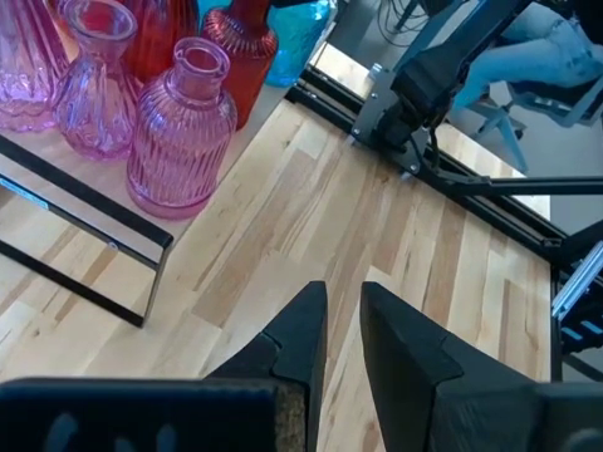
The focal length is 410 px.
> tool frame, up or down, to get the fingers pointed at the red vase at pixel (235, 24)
Up
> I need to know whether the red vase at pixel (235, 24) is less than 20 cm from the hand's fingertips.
No
